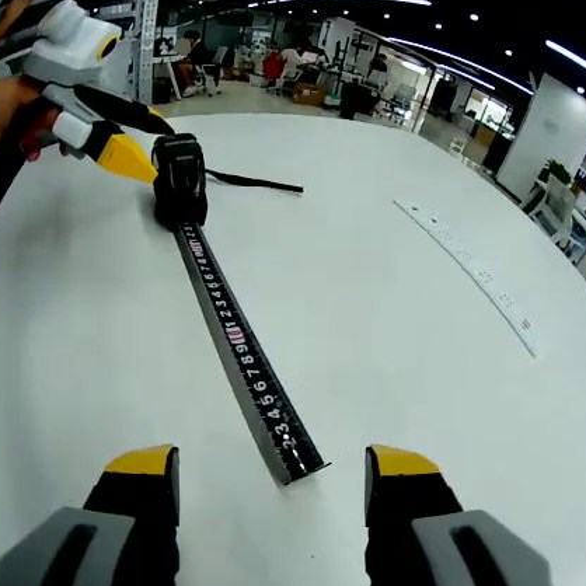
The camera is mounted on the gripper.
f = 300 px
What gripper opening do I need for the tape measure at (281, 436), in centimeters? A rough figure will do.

3 centimeters.

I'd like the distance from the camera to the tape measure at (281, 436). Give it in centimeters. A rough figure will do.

16 centimeters.

